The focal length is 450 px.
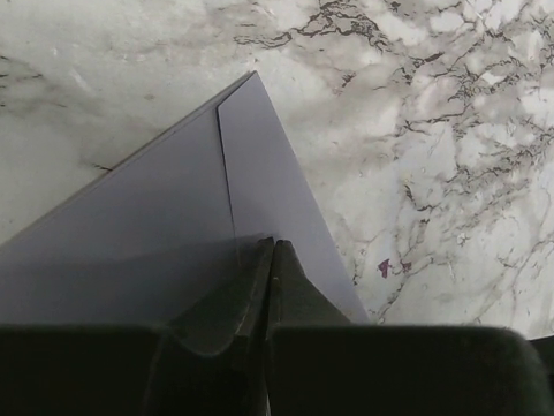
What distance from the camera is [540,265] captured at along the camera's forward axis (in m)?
0.31

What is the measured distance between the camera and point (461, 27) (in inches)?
7.66

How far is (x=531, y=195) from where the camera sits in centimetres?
27.7

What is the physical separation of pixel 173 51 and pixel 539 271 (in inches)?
11.87

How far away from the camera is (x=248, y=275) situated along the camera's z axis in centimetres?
10.9

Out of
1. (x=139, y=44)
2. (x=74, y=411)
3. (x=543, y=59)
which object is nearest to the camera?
(x=74, y=411)

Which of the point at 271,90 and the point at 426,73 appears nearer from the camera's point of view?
the point at 271,90

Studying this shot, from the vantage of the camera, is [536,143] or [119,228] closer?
[119,228]

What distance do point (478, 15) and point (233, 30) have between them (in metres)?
0.13

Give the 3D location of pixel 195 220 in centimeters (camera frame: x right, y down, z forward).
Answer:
(-2.4, 0.4, 13.5)

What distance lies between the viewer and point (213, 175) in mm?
136

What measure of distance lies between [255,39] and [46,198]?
0.239ft

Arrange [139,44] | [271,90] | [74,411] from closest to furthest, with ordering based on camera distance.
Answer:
1. [74,411]
2. [139,44]
3. [271,90]

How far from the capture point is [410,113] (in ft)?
0.61

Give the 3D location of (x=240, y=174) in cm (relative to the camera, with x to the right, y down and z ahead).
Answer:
(-1.1, -1.0, 14.1)

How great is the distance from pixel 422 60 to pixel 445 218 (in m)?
0.08

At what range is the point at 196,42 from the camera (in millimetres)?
124

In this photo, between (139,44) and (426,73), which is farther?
(426,73)

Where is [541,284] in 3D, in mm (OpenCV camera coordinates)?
(193, 55, 322)

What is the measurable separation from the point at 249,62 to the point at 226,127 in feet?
0.07

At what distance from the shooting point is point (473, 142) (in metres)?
0.22

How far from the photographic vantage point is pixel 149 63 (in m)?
0.12

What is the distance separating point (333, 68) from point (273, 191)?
48mm
